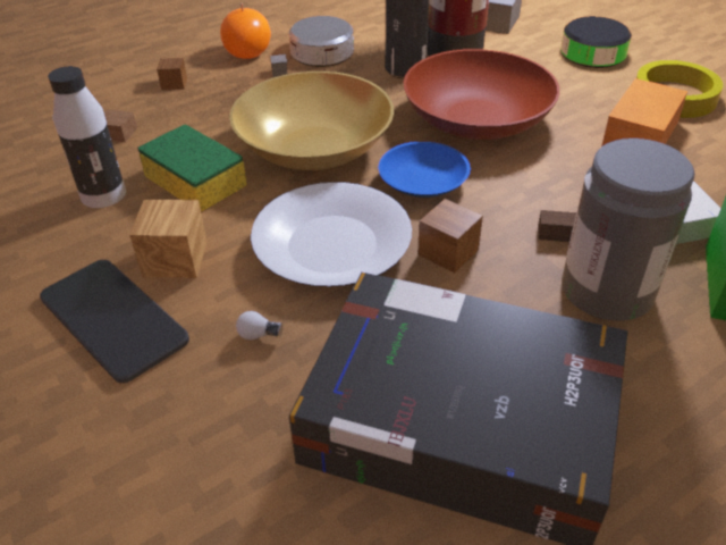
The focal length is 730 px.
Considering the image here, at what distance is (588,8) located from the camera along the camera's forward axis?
1072 millimetres

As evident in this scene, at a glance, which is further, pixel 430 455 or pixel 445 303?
pixel 445 303

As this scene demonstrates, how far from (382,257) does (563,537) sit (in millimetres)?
288

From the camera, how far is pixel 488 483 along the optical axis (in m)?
0.45

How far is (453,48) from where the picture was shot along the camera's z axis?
935 mm

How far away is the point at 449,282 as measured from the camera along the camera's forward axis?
0.65m

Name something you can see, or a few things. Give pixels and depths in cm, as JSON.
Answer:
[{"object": "block", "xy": [120, 124], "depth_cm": 81.7}, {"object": "bottle", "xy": [85, 139], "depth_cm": 68.7}]

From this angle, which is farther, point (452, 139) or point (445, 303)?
point (452, 139)

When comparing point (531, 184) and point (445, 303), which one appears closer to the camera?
point (445, 303)

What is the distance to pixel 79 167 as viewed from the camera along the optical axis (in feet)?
2.32

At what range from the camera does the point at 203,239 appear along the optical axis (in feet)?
2.25

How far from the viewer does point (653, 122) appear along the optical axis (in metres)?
0.77

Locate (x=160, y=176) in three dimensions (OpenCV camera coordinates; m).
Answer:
(-0.207, -0.098, 0.749)

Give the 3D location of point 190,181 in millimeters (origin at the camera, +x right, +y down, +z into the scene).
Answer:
(-168, -89, 709)

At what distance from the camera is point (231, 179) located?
0.74 meters

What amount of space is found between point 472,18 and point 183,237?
1.627 feet

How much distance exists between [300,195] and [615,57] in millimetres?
477

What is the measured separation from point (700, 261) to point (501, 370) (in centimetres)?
27.9
